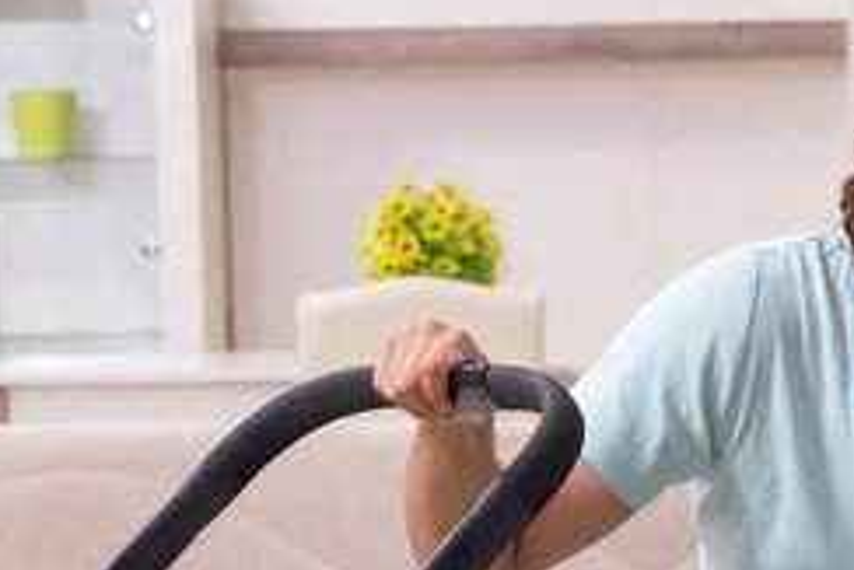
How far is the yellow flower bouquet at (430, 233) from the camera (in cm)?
444.9
